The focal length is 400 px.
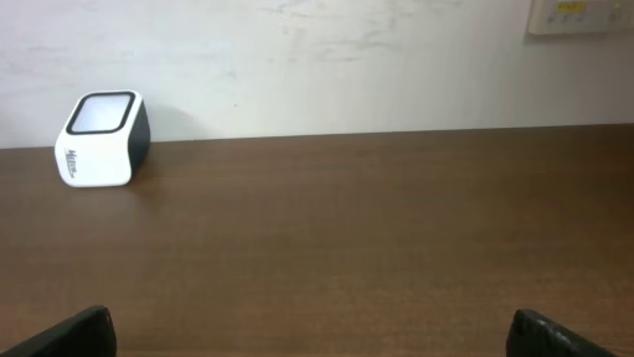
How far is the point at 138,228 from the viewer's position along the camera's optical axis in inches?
16.72

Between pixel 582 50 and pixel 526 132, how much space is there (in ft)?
0.45

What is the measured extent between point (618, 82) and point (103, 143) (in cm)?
73.9

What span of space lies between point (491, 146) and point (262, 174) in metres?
0.33

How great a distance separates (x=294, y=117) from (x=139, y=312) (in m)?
0.38

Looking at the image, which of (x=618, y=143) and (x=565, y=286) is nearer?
(x=565, y=286)

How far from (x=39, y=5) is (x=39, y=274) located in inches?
14.90

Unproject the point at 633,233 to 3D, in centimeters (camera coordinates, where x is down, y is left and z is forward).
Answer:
(5.5, -31.5, 40.4)

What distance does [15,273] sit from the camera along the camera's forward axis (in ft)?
1.20

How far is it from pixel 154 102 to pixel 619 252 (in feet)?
1.98

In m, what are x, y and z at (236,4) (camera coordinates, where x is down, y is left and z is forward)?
(-0.234, 0.109, 0.539)

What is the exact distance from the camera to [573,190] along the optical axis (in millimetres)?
479

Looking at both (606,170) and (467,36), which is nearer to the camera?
(606,170)

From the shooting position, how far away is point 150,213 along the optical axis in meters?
0.45

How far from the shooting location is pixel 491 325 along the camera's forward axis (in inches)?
12.05

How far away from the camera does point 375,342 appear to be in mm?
295

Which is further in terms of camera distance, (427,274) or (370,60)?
(370,60)

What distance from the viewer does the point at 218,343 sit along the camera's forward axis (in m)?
0.29

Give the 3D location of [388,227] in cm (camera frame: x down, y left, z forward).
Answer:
(5.1, -7.4, 41.9)

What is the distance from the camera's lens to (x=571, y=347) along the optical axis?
0.07 m

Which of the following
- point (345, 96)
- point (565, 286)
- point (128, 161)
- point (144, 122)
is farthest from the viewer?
point (345, 96)

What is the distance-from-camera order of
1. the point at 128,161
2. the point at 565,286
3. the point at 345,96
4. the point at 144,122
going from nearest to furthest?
1. the point at 565,286
2. the point at 128,161
3. the point at 144,122
4. the point at 345,96

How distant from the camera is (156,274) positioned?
0.36m
